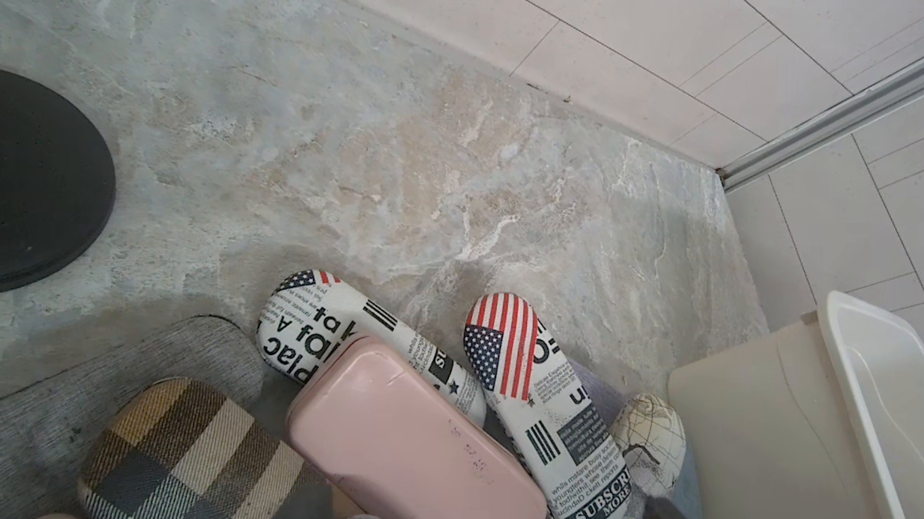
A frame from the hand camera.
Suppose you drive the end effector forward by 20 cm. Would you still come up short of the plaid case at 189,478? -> No.
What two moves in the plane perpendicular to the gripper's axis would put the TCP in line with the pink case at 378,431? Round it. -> 6 cm left, 13 cm down.
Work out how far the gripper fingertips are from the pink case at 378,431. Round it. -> approx 20 cm
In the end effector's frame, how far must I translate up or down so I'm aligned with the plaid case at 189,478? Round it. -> 10 cm down.
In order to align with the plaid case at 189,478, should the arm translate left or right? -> left
